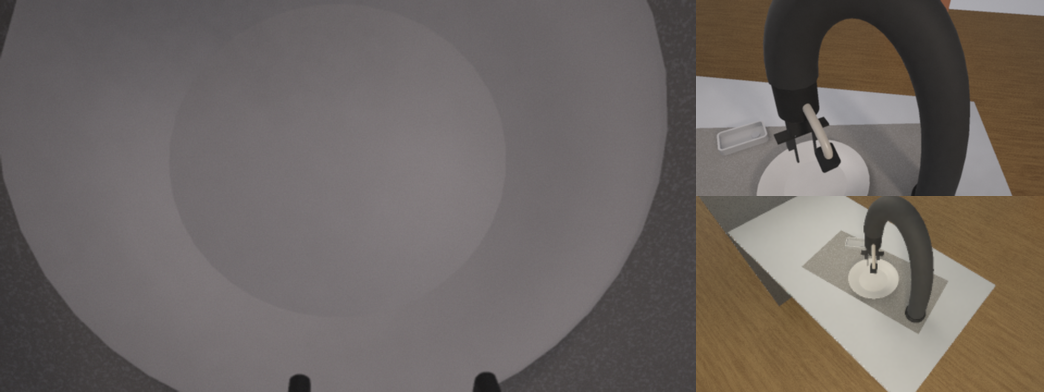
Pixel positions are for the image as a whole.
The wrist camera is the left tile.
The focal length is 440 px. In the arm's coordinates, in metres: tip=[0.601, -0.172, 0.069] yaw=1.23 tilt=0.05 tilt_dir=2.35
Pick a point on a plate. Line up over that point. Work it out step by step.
Plate: at (332, 180)
Where the gripper would land: (360, 183)
Error right in the image ≈ -0.012 m
Error up in the image ≈ 0.002 m
Image right, in the arm's axes = (cos(yaw), sin(yaw)) = (cos(1.23), sin(1.23)) = (0.334, 0.942)
Image up, in the arm's axes = (-sin(yaw), cos(yaw)) = (-0.942, 0.334)
Move = error right × image right + error up × image up = -0.012 × (0.334, 0.942) + 0.002 × (-0.942, 0.334) = (-0.006, -0.011) m
Target = tip + move = (0.601, -0.172) + (-0.006, -0.011) = (0.595, -0.183) m
Distance to move = √((-0.006)² + (-0.011)²) = 0.013 m
Already lined up (within 0.02 m)? 0.013 < 0.02, so yes
